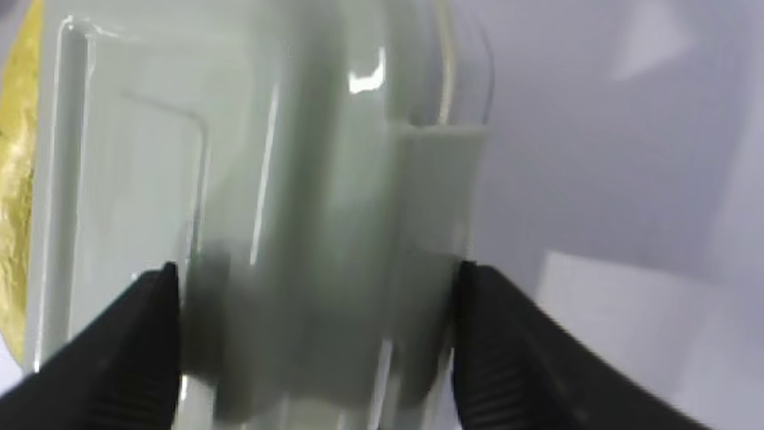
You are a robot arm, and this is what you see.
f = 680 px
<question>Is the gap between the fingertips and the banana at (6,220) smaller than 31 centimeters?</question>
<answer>yes</answer>
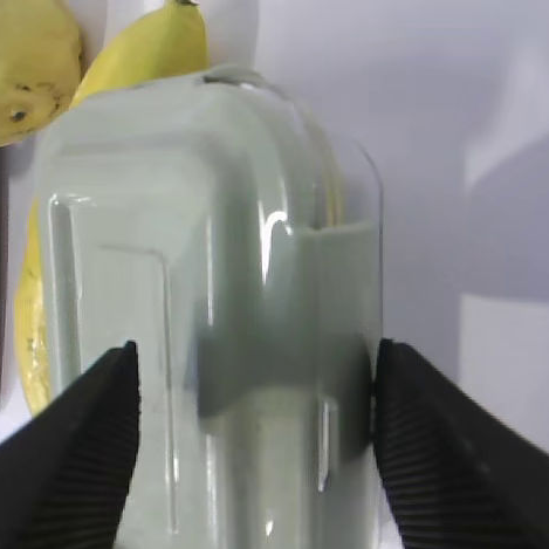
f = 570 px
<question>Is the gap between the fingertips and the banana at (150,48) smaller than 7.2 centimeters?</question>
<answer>no</answer>
